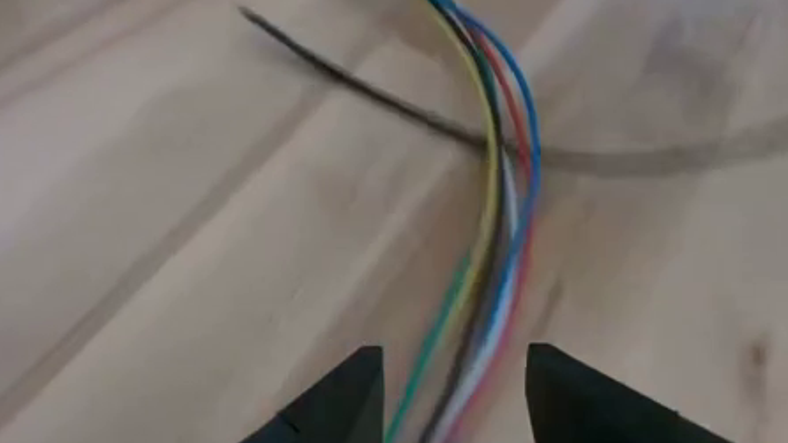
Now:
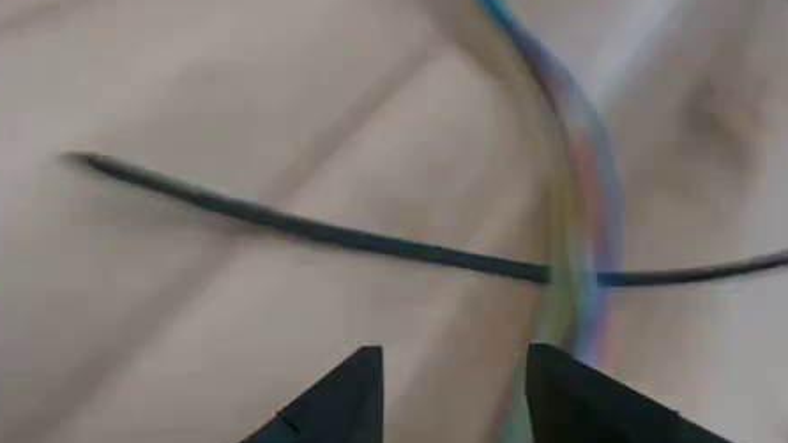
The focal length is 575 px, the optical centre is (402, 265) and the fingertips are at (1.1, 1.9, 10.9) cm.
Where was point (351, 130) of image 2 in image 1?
[291, 125]
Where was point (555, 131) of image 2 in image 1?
[487, 100]
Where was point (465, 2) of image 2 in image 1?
out of view
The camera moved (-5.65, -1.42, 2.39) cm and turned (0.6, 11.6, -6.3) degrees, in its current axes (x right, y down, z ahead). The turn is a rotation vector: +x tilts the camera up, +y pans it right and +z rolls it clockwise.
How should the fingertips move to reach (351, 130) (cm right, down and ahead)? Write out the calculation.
Match in image 1: (291, 125)
Lens distortion: small
Corrected for the turn = (291, 125) rotated by (-0.6, -11.6, 6.3) degrees = (181, 105)
Shift in x = 181 − 351 = -170 px
Pixels from centre = 181 − 402 = -221 px
Depth = (focal length × move right − pixels from centre × move ahead) ÷ shift = (575 × (-5.65) − (-221) × 2.39) ÷ (-170) = (-3248.75 − (-528.19)) ÷ (-170) = -2720.56 ÷ (-170) = 16.0 cm
Right of the camera = (x − centre x) × depth ÷ focal length = (351 − 402) × 16.0 ÷ 575 = -1.4 cm
Down from the camera = (y − centre y) × depth ÷ focal length = (130 − 265) × 16.0 ÷ 575 = -3.8 cm
From the fingertips = (right, down, depth) − fingertips = (-1.4, -3.8, 16.0) − (1.1, 1.9, 10.9) = (-2.5, -5.7, 5.1) cm
Would the fingertips close on that exact spot? no
